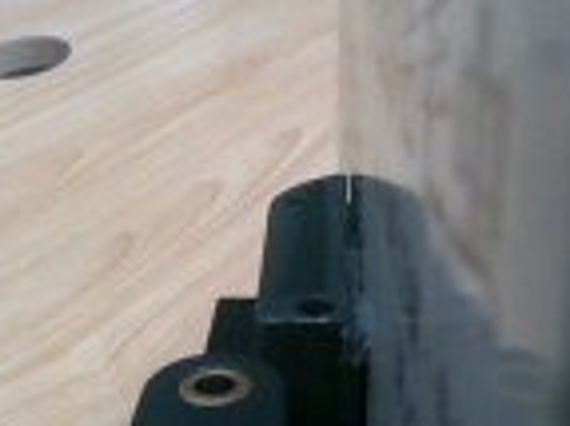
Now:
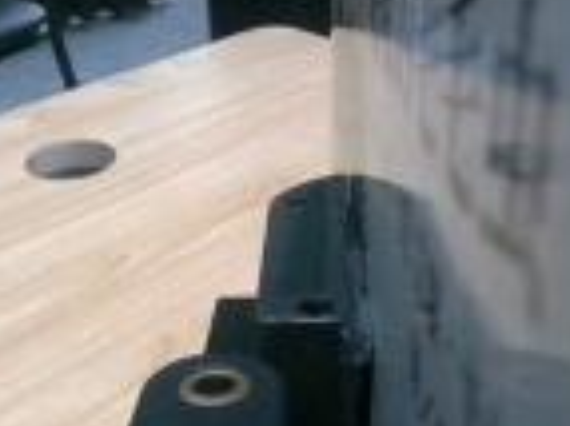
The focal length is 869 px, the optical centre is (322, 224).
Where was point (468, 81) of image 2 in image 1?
moved
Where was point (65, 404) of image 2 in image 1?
[13, 311]
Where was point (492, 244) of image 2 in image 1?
moved
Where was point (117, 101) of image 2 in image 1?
out of view
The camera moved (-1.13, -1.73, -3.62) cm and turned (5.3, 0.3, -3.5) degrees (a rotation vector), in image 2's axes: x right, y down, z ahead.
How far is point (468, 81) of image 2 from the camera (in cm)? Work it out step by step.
Match in image 1: it moved, so can't triangulate
Depth by eye: about 6.4 cm
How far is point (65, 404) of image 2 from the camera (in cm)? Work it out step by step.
Match in image 1: (13, 311)
Lens distortion: small
Without the rotation = (13, 311) rotated by (-5.3, -0.3, 3.5) degrees = (-3, 374)
Disparity in x = -3 - 65 = -68 px
Pixels from centre = -3 - 322 = -325 px
Depth = (focal length * move right - pixels from centre * move ahead) / disparity = (869 * (-1.13) - (-325) * (-3.62)) / (-68) = (-981.97 - 1176.5) / (-68) = -2158.47 / (-68) = 31.7 cm
